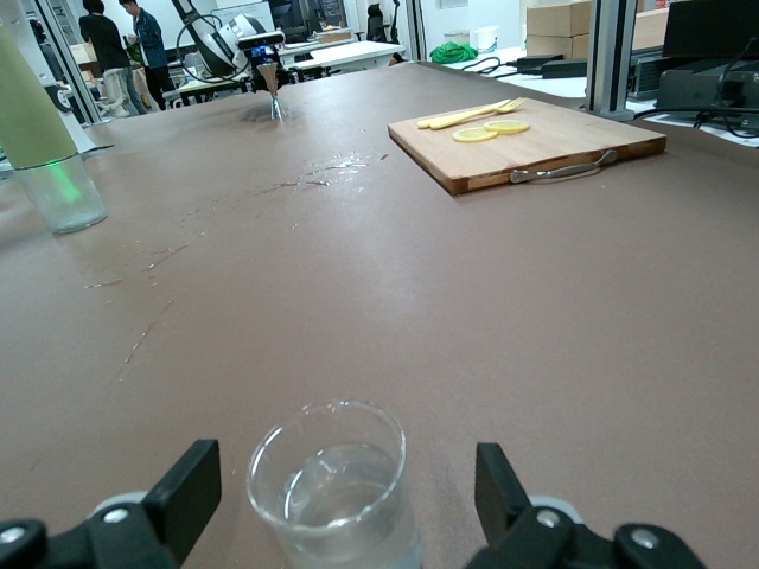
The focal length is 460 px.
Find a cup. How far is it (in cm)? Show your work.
Position in the image: (327, 468)
Endpoints: (251, 502), (403, 481)
Span in pixels = √((403 - 251)² + (502 - 481)²) = 153 px
Real span ≈ 6.0 cm
Depth = focal length · real span / span in pixels = 460 · 6.0 / 153 = 18.0 cm
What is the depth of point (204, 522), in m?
0.137
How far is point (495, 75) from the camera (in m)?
1.176
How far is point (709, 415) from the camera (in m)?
0.197
